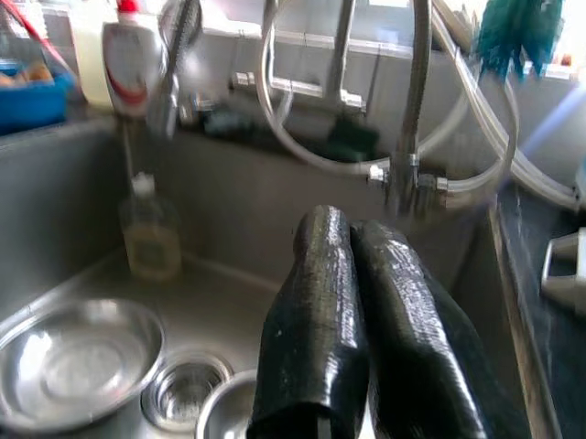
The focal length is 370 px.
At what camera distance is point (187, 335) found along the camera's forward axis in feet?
1.659

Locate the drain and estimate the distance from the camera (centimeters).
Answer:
[184,393], 44.4 centimeters

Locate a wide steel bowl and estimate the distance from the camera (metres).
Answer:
(70, 361), 0.439 metres

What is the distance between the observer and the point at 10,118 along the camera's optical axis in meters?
0.453

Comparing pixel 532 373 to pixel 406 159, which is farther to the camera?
pixel 406 159

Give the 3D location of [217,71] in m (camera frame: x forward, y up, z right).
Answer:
(0.540, 0.209, -0.112)

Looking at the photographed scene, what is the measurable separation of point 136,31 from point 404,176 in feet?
1.420

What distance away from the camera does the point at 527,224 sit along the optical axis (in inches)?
13.53

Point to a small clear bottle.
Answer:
[149, 239]

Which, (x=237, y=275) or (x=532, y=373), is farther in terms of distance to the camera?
(x=237, y=275)

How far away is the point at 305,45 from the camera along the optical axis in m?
0.474

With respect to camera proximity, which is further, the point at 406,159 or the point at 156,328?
the point at 156,328

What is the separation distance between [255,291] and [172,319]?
0.131 m

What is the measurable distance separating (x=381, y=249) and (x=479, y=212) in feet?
1.221

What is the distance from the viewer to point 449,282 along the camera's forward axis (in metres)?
0.451

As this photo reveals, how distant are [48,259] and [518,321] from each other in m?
0.559

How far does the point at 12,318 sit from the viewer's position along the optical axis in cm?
47.3

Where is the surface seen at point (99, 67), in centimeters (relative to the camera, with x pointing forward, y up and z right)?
(57.5, 23.1, -30.7)

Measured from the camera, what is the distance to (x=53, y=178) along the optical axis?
0.482 meters

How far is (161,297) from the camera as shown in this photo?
0.558 m
